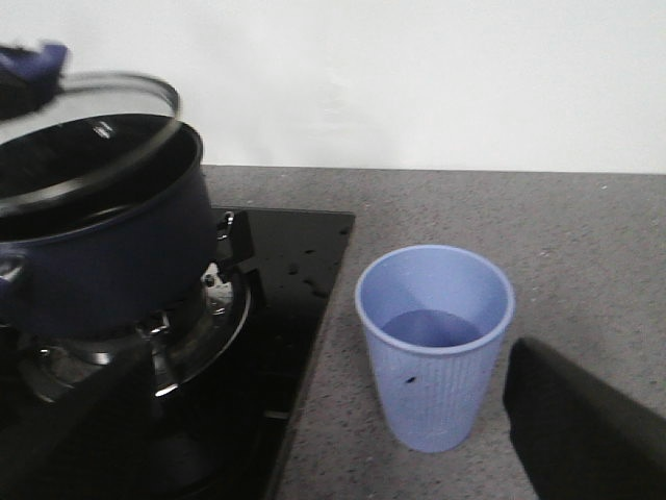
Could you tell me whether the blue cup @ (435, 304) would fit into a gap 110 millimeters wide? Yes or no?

Yes

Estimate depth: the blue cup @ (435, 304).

About 32.1 centimeters

